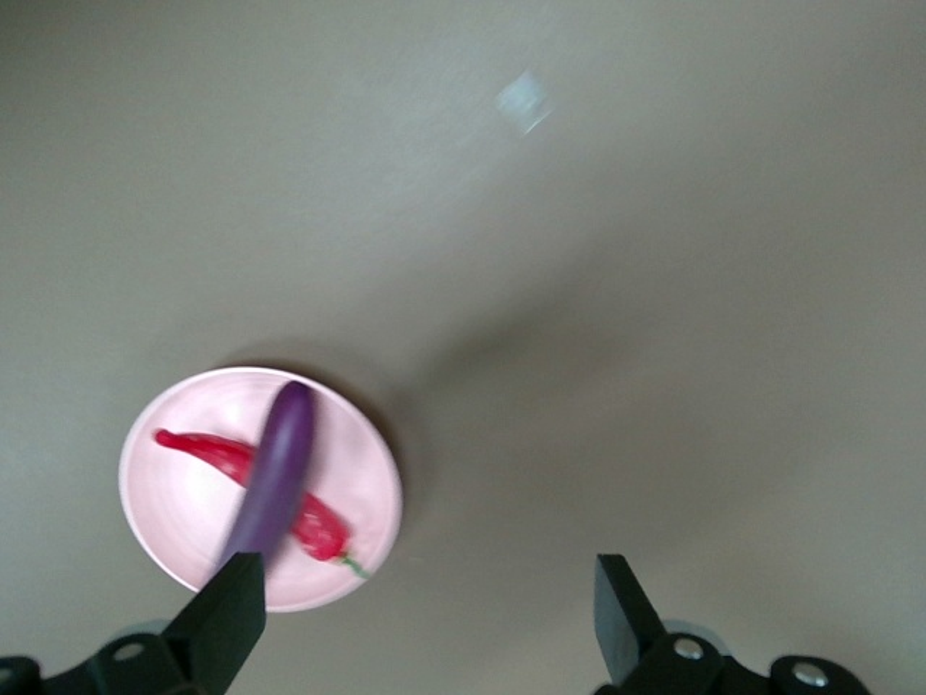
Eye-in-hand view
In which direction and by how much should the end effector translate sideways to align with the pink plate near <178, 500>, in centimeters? Probably 21.2 centimeters to the left.
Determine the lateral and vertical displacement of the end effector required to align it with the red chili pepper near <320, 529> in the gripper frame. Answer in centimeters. In the end effector's frame, pointing the fingers straight at the red chili pepper near <320, 529> calls for a shift of 10.3 centimeters to the left and 9.5 centimeters down.
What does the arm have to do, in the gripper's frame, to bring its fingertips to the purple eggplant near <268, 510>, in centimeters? The fingertips will meet the purple eggplant near <268, 510> after a gripper-frame move of 12.6 centimeters to the left, 6.4 centimeters down and 21.3 centimeters forward.
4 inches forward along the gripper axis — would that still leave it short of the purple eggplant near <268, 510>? Yes
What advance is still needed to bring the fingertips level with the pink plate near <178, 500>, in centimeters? I'd say 25.8 centimeters.
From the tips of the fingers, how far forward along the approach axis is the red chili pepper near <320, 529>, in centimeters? The red chili pepper near <320, 529> is 25.6 centimeters ahead.
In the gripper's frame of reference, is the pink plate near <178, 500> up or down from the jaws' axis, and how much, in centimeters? In gripper coordinates, the vertical correction needed to align with the pink plate near <178, 500> is 7.3 centimeters down.
